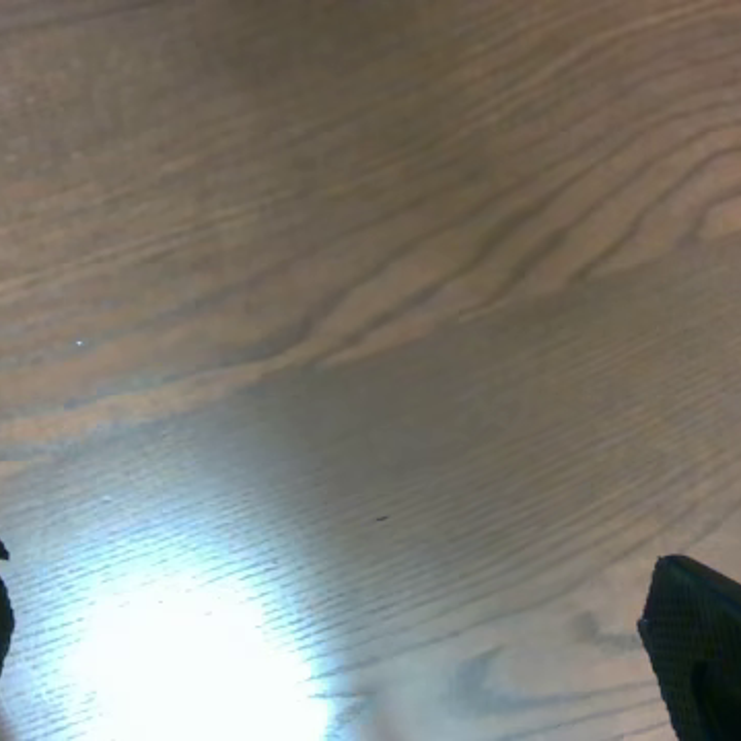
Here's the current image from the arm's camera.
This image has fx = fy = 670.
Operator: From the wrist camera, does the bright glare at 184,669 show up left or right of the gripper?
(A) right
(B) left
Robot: B
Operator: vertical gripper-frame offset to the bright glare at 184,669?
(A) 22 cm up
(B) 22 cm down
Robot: B
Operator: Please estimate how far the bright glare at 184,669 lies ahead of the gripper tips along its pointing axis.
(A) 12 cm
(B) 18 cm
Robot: B
